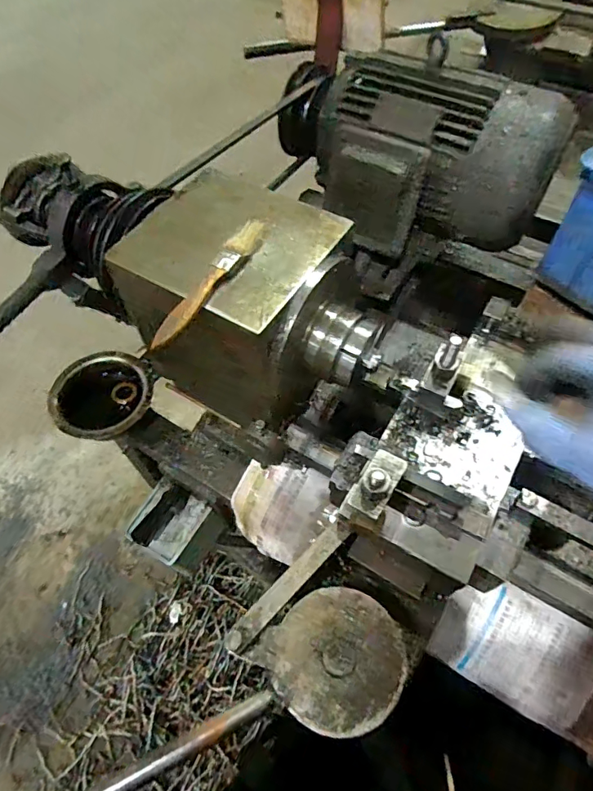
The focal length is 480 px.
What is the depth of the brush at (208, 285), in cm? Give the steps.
Edges: (262, 222), (150, 352)
Physical size parallel to the image plane ≈ 14.2 cm
Size in pixels = √((262 - 150)² + (352 - 222)²) = 172 px
Depth = focal length × physical size / size in pixels = 480 × 14.2 / 172 = 39.6 cm
